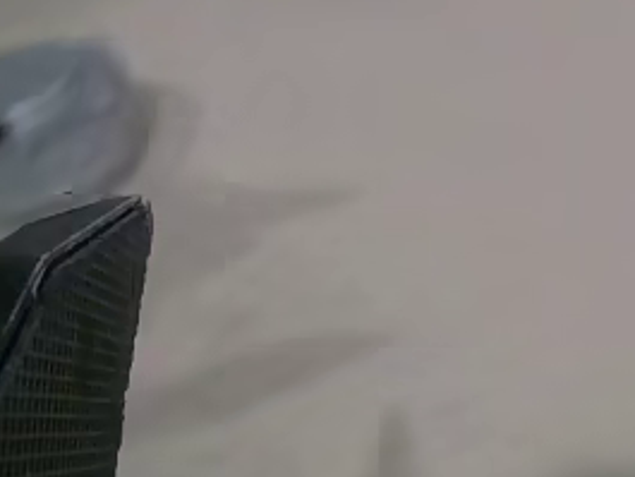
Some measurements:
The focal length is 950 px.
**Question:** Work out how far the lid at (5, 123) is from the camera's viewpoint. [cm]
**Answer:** about 38 cm

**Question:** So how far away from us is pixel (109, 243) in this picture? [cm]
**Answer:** about 9 cm

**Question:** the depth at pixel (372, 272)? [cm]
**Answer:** about 29 cm

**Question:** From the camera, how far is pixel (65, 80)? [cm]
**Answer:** about 39 cm

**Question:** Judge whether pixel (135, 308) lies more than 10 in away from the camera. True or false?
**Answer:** false

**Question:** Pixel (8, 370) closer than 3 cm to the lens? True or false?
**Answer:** false

